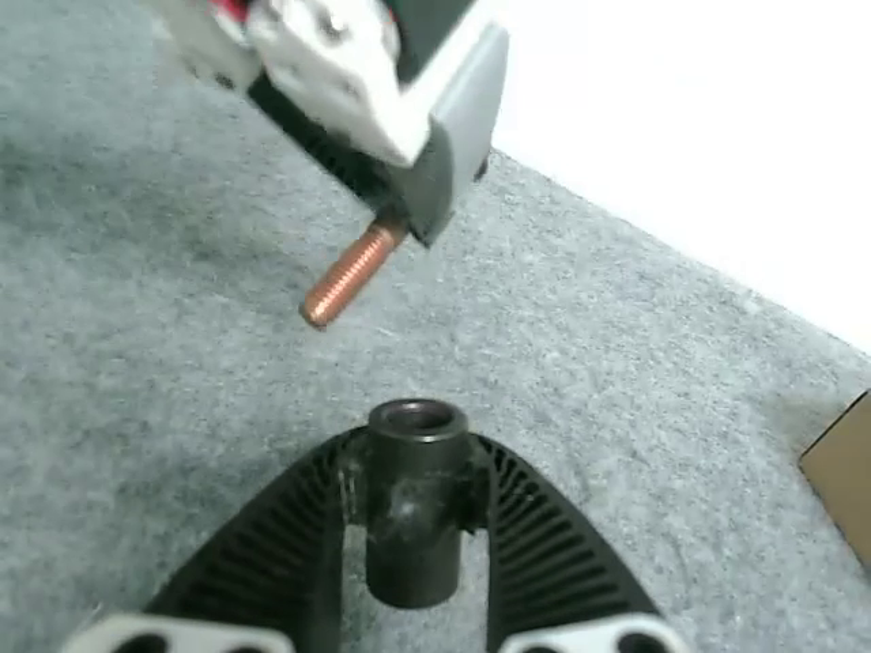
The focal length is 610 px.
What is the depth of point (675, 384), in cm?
29.7
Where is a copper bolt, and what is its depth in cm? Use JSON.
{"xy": [336, 289], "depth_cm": 15.0}
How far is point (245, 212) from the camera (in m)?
0.296
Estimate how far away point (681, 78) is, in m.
0.374
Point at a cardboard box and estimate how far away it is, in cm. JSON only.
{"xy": [836, 463], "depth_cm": 25.8}
